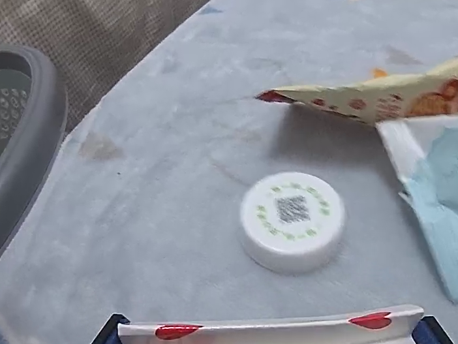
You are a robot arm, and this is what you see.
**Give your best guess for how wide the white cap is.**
3.7 centimetres

